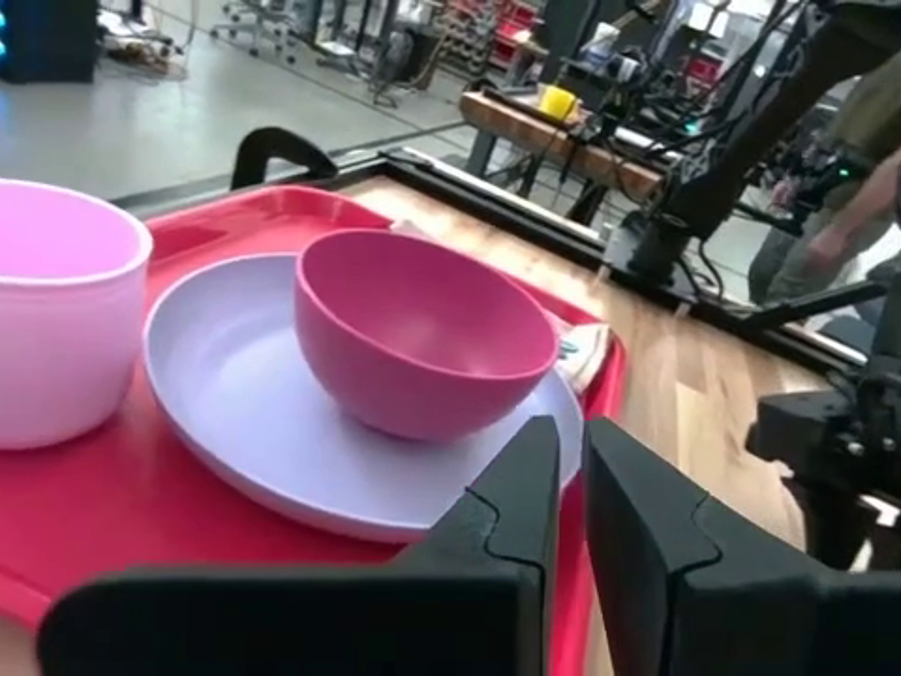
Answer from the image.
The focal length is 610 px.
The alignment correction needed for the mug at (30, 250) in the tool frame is 23.5 centimetres left and 0.2 centimetres up.
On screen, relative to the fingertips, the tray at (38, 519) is lower.
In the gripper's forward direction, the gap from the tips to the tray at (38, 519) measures 10.5 centimetres.
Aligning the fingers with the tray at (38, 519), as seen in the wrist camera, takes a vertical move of 9.2 centimetres down.
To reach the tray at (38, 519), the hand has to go left.
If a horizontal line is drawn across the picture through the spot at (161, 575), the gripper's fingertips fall above it.
